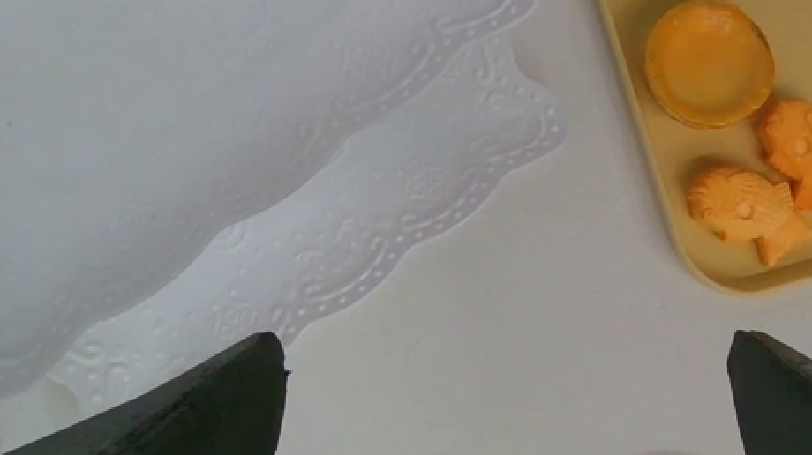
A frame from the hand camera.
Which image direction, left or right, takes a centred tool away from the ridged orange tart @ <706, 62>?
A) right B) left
B
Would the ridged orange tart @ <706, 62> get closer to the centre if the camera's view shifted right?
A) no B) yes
B
